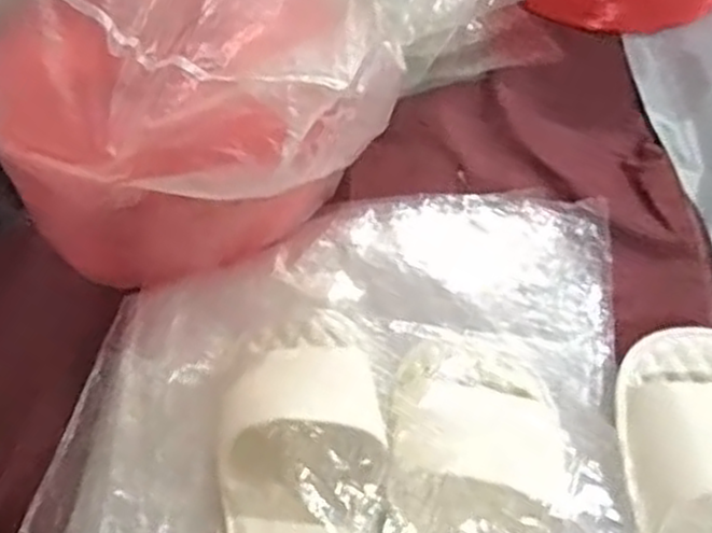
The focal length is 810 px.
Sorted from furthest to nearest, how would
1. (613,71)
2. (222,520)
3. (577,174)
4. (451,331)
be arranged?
(613,71) → (577,174) → (451,331) → (222,520)

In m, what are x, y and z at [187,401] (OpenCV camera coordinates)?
(-0.103, 0.082, 0.491)

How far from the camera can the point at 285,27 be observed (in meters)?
0.530

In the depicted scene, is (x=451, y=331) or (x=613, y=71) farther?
(x=613, y=71)

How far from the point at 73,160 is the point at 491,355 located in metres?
0.294

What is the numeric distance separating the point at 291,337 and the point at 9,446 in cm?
19.9

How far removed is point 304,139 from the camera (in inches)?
18.95

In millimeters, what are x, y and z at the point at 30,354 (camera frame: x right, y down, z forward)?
(-229, 63, 548)

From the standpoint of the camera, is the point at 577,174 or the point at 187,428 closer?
the point at 187,428

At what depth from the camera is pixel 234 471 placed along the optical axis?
0.454 metres

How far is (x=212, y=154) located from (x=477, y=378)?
0.703 feet

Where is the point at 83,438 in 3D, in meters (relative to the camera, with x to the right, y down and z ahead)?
(-0.169, 0.107, 0.490)

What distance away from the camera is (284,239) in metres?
0.602

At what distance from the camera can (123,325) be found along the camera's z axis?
540 mm

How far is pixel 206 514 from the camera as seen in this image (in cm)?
44.8

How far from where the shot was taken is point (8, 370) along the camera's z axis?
54.2 cm

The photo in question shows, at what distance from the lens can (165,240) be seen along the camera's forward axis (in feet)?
1.764

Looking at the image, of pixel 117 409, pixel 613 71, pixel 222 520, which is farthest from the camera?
pixel 613 71

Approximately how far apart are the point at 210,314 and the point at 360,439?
15.0 centimetres

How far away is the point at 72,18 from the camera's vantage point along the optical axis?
0.511 metres

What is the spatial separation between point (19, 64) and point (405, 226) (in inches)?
11.67

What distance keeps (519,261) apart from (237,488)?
0.828ft

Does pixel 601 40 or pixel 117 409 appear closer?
pixel 117 409
